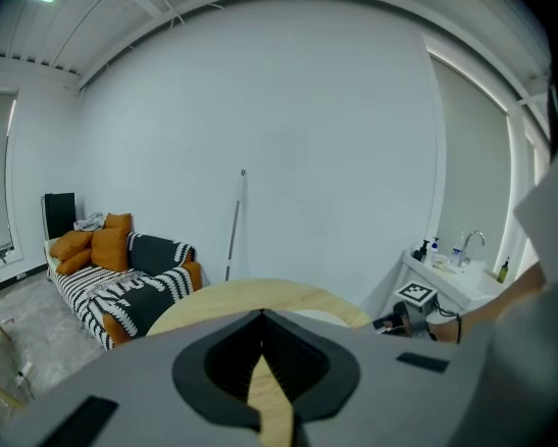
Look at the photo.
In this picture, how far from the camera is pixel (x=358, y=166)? about 0.765 meters
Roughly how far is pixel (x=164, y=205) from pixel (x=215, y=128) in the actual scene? about 0.631 meters
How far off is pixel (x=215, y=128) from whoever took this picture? about 0.798 meters
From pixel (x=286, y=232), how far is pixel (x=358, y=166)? about 0.529 meters
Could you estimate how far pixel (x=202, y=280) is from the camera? about 0.979 meters
